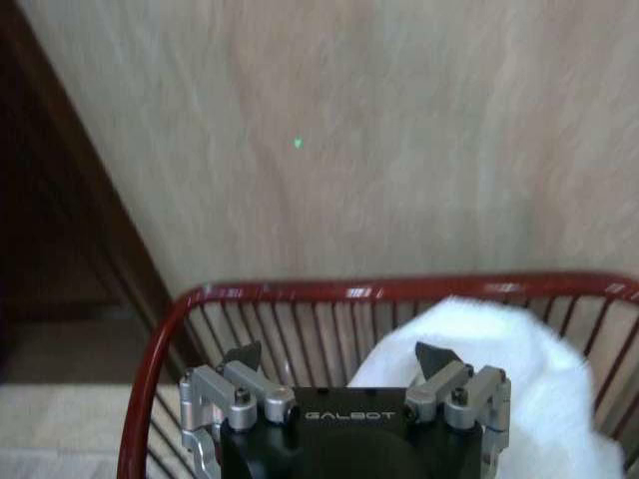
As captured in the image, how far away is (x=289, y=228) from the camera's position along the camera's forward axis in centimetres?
28.2

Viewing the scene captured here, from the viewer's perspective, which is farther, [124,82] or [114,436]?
[114,436]

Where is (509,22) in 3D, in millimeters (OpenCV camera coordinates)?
(103, -92, 177)

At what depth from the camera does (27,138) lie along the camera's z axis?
10.28 inches

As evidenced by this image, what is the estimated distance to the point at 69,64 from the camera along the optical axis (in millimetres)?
242

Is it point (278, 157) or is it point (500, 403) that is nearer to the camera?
point (500, 403)

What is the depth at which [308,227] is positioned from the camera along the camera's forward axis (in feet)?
0.909

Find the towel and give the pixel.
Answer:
(544, 389)

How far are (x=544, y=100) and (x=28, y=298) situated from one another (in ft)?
2.809

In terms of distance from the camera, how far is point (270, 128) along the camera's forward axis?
0.781ft

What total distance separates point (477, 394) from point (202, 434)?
121 millimetres

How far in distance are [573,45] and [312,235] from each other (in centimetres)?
19.5

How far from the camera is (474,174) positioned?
0.226 m

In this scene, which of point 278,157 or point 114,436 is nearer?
point 278,157

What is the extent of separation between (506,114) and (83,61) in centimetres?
29.7

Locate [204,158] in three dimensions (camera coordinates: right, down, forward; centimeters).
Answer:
(-9.5, -5.3, 26.3)

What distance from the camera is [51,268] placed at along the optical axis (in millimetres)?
569

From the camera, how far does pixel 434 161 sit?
0.744 ft
